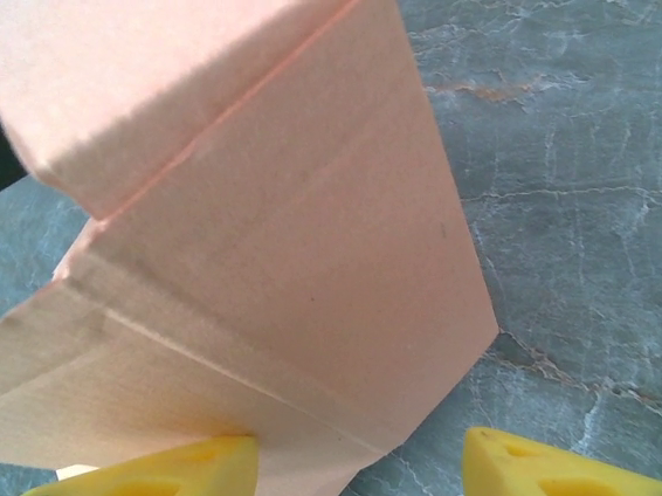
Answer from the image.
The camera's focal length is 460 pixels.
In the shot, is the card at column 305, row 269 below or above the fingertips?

Above.

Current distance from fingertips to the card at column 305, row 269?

44 millimeters.

